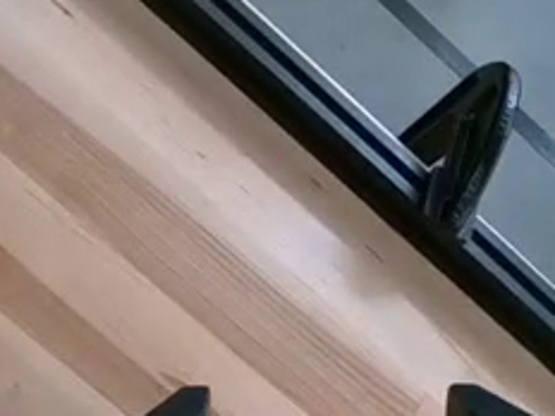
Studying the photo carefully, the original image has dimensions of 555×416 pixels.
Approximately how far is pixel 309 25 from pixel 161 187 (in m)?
1.501

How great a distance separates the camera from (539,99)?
6.703ft

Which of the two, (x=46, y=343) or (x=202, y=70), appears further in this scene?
(x=202, y=70)

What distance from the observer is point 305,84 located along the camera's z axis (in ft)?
1.107

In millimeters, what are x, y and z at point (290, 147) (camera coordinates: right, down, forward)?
(5, -25, 338)

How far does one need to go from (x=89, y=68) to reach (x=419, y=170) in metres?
0.147

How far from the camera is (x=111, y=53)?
0.314 m

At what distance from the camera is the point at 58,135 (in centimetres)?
28.6

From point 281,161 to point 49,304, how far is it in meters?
0.120

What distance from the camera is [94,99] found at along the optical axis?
0.301 metres

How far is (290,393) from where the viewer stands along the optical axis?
0.285 meters

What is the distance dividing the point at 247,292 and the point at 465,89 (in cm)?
16.2

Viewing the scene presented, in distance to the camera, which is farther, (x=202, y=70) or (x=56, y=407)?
(x=202, y=70)

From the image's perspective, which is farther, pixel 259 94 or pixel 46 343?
pixel 259 94

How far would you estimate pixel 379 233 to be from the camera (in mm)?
340

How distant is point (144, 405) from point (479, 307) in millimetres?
167

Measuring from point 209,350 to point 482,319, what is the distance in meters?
0.137

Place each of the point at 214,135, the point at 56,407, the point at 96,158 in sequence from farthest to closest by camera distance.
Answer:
the point at 214,135 → the point at 96,158 → the point at 56,407

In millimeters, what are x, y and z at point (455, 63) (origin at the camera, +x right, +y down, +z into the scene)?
(431, -346, 1933)

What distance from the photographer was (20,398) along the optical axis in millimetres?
238

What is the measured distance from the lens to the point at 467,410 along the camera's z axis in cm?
9.6

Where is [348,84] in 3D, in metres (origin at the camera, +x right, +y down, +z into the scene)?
(0.151, -0.262, 1.717)

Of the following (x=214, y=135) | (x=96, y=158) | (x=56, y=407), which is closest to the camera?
(x=56, y=407)
